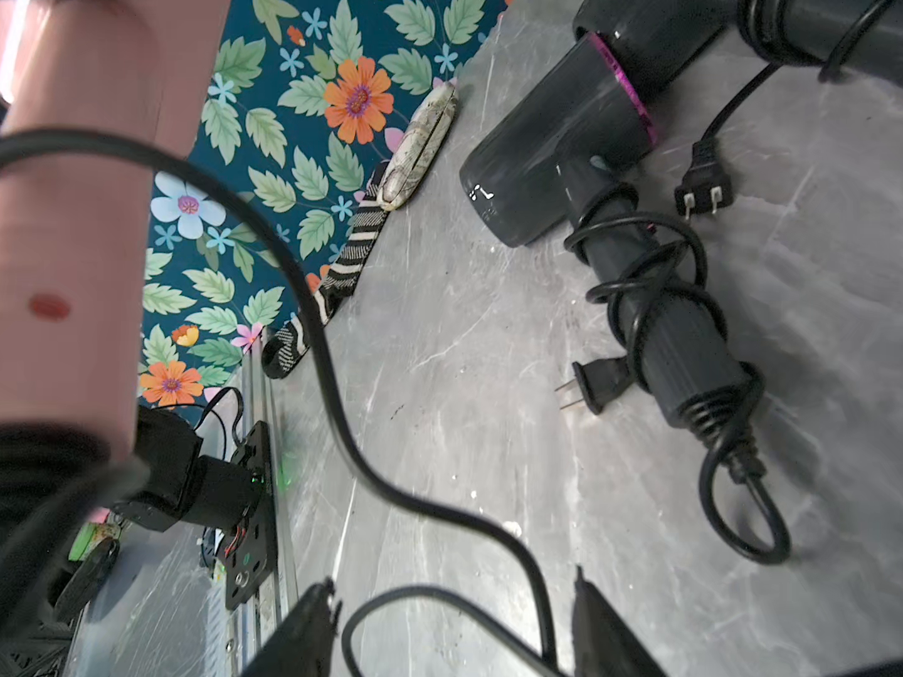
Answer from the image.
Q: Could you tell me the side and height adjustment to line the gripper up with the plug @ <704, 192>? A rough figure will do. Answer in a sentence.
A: The horizontal and vertical correction to target the plug @ <704, 192> is 14 centimeters to the right and 6 centimeters up.
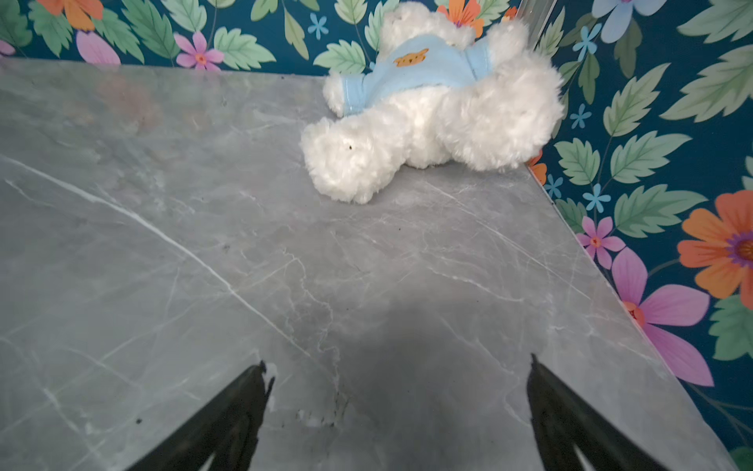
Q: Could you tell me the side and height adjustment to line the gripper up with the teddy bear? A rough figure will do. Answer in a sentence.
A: The horizontal and vertical correction to target the teddy bear is 5 centimeters to the right and 8 centimeters up.
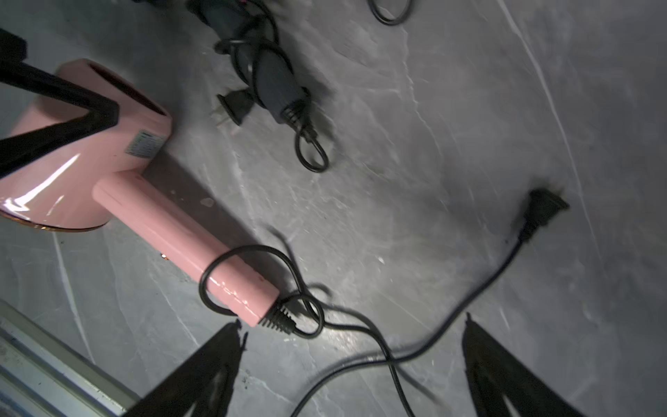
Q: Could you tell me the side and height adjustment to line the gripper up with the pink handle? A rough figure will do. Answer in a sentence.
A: The horizontal and vertical correction to target the pink handle is 18 centimeters to the left and 1 centimeter up.
